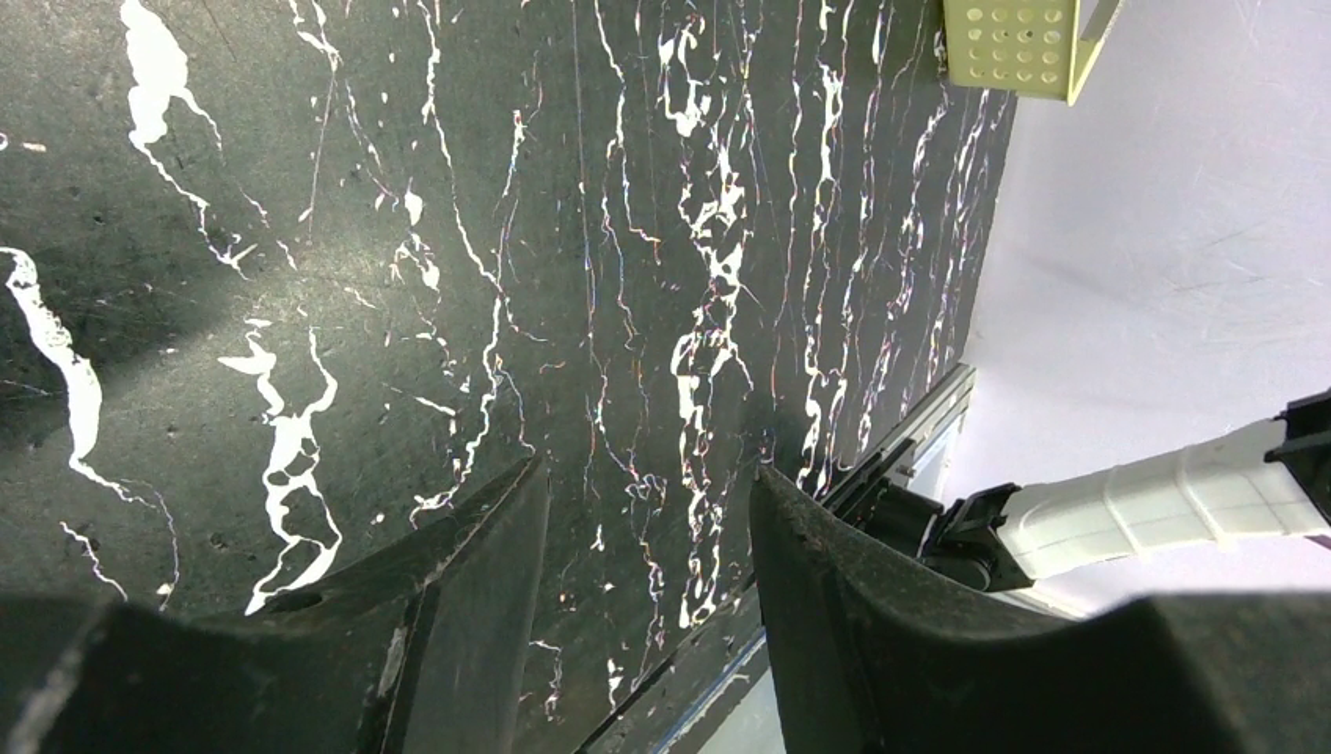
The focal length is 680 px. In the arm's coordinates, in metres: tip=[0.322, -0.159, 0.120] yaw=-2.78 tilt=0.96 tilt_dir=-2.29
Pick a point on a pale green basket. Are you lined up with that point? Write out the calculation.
Pale green basket: at (1019, 51)
Going straight down, the gripper lands at: (383, 348)
Error right in the image: about 0.436 m
Error up in the image: about 0.075 m
Image right, in the arm's axes = (cos(yaw), sin(yaw)) = (cos(-2.78), sin(-2.78)) = (-0.935, -0.354)
Image up, in the arm's axes = (-sin(yaw), cos(yaw)) = (0.354, -0.935)
Move = error right * image right + error up * image up = 0.436 * (-0.935, -0.354) + 0.075 * (0.354, -0.935) = (-0.381, -0.224) m
New position = tip + move = (0.322, -0.159) + (-0.381, -0.224) = (-0.059, -0.383) m
Distance to move = sqrt((-0.381)^2 + (-0.224)^2) = 0.442 m
Lined up (within 0.02 m)? 0.442 >= 0.02, so no
